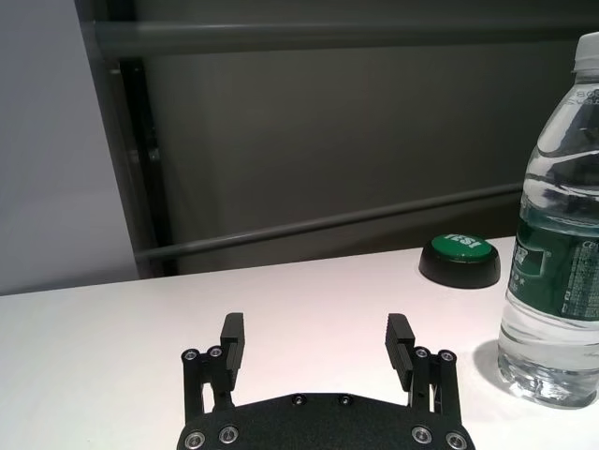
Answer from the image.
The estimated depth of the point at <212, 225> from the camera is 0.88 meters.
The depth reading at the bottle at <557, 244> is 0.22 meters.
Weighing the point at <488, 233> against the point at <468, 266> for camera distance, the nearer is the point at <468, 266>.
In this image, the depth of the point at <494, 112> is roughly 0.97 meters.
